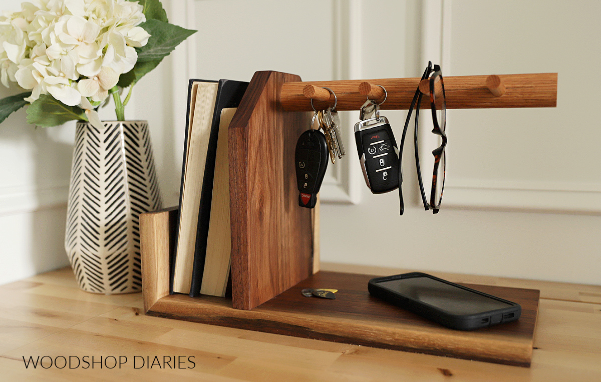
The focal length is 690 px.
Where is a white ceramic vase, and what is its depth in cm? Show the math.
Position in the image: (109, 205)
Edge pixels: (102, 292), (116, 120)
Span in pixels = sqrt((116 - 102)^2 + (292 - 120)^2) = 173 px
Real span: about 19.5 cm
Depth = focal length * real span / span in pixels = 690 * 19.5 / 173 = 77.8 cm
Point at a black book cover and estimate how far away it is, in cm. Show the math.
Position in the image: (204, 213)
Edge pixels: (192, 295), (229, 81)
Span in pixels = sqrt((229 - 192)^2 + (295 - 81)^2) = 217 px
Real span: about 22.6 cm
Depth = focal length * real span / span in pixels = 690 * 22.6 / 217 = 71.9 cm
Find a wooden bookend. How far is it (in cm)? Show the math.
Position in the image: (267, 195)
Edge pixels: (267, 71), (267, 300)
Span in pixels = 300 - 71 = 229 px
Real span: about 23.0 cm
Depth = focal length * real span / span in pixels = 690 * 23.0 / 229 = 69.3 cm
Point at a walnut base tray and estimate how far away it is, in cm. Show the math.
Position in the image: (336, 312)
Edge pixels: (143, 279), (531, 345)
Span in pixels = sqrt((531 - 143)^2 + (345 - 279)^2) = 394 px
Real span: about 37.9 cm
Depth = focal length * real span / span in pixels = 690 * 37.9 / 394 = 66.4 cm
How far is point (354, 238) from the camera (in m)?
0.911
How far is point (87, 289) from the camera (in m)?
0.795
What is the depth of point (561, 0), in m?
0.784
